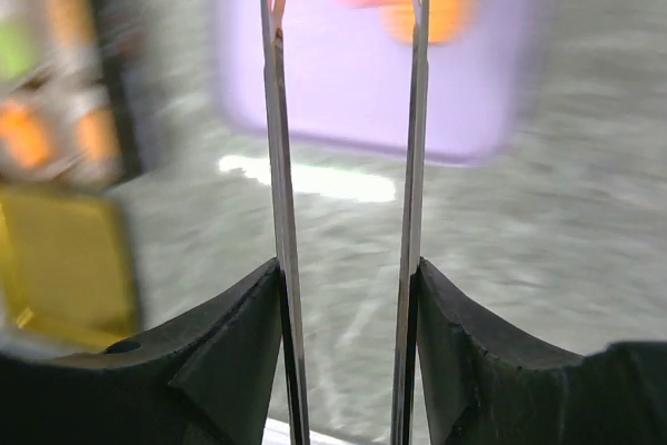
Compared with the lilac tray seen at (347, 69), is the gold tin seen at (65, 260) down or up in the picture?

Down.

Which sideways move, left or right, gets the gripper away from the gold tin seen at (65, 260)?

Right.

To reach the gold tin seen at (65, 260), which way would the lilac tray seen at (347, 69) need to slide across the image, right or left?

Left.

